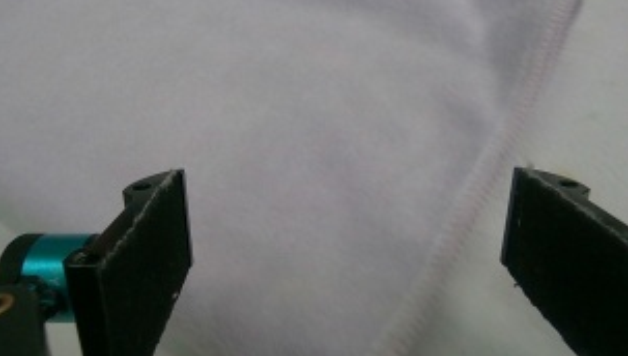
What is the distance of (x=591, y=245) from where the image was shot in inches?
2.99

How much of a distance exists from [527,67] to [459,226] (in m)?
0.087

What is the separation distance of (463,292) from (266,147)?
0.278 feet

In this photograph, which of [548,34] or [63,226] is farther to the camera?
[548,34]

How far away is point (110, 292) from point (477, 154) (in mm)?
129

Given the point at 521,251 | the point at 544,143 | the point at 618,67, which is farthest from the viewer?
the point at 618,67

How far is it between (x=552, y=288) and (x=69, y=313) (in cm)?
8.5

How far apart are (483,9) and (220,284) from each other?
0.576 ft

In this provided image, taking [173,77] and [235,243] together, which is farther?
[173,77]

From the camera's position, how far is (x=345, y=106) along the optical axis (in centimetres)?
17.9

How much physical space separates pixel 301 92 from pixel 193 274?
3.47 inches

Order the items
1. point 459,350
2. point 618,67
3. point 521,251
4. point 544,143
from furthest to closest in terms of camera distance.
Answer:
point 618,67
point 544,143
point 459,350
point 521,251

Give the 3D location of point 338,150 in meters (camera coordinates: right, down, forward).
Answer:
(0.009, -0.010, 0.165)

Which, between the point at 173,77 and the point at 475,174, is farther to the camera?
the point at 173,77

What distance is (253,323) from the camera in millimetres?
126

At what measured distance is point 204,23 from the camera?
228mm

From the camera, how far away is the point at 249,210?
0.494 ft

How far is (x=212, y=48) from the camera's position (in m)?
0.214

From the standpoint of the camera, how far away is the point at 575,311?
8.0 centimetres

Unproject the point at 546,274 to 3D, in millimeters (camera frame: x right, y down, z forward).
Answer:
(44, 18, 87)

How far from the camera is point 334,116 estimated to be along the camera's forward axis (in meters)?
0.176

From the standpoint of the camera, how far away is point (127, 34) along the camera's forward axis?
230 mm

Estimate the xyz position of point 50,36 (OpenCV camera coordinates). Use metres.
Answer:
(-0.142, -0.077, 0.237)
